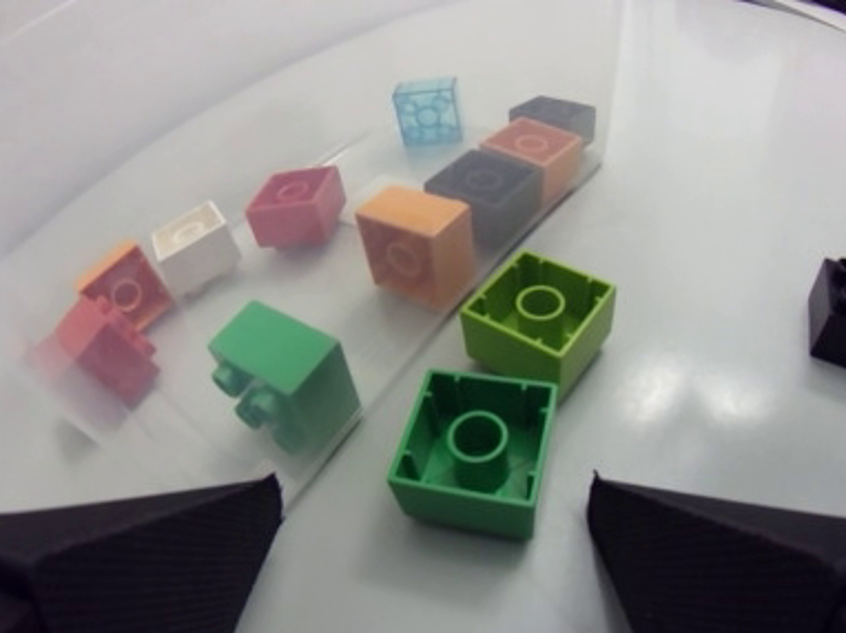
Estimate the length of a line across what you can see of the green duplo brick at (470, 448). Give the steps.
True size ≈ 3.5 cm
Endpoints: (456, 525), (484, 375)
Apparent size = √((484 − 456)² + (525 − 375)²) = 153 px
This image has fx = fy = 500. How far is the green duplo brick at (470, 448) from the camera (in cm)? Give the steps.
Distance = focal length × true size / apparent size = 500 × 3.5 / 153 = 11.4 cm
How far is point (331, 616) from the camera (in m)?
0.106
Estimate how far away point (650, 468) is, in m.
0.118
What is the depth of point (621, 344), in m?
0.146
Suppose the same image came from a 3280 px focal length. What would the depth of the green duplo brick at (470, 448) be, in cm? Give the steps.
Distance = focal length × true size / apparent size = 3280 × 3.5 / 153 = 75.0 cm
